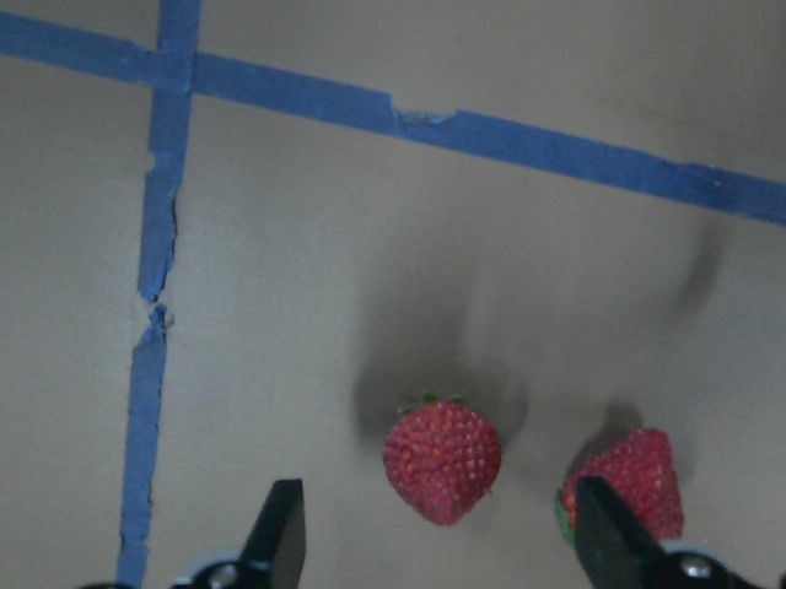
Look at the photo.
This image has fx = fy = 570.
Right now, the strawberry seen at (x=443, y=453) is 3 cm from the gripper tips.
